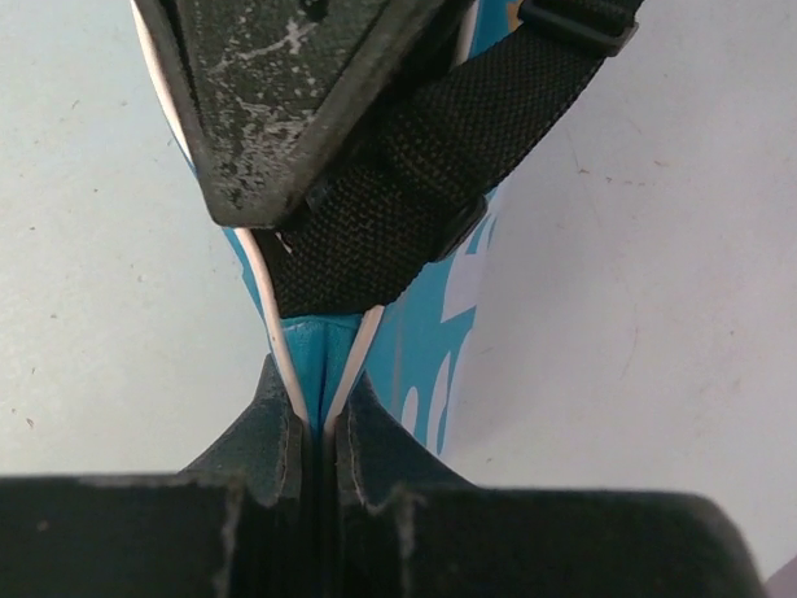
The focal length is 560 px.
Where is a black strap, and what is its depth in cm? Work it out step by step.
Position in the image: (399, 205)
Edge pixels: (410, 95), (494, 185)
Apparent size = sqrt((494 - 410)**2 + (185 - 95)**2) = 123 px
True size ~ 2.2 cm
Distance = focal length * true size / apparent size = 560 * 2.2 / 123 = 10.0 cm
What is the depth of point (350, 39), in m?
0.070
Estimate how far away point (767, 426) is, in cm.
42.0
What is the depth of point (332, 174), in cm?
9.5
